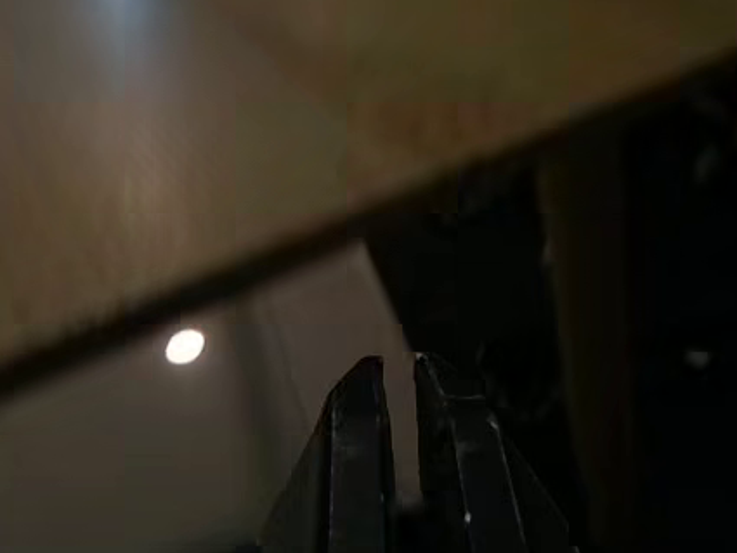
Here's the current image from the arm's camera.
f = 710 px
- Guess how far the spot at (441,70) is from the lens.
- About 8.9 inches.
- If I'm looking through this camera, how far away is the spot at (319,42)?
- About 9.6 inches.
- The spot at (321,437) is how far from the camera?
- About 3.4 inches.
